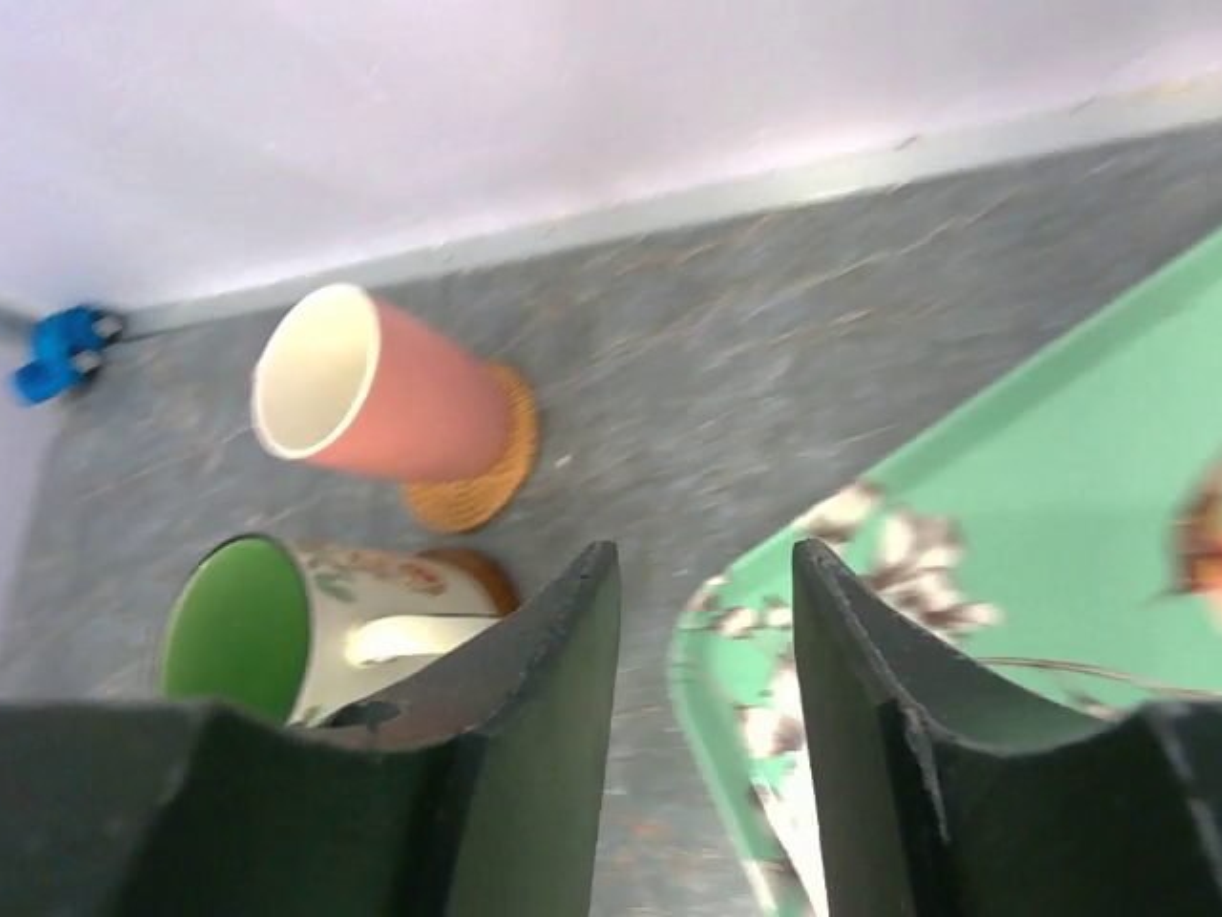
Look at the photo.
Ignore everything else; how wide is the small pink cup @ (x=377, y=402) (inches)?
about 3.0 in
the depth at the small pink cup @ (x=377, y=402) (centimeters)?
about 35.7 cm
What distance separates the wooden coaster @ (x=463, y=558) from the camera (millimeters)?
about 434 mm
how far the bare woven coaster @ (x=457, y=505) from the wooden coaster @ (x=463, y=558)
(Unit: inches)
about 1.4 in
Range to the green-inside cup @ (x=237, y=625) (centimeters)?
about 37.2 cm
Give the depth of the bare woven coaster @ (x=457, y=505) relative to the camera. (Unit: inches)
about 17.9 in
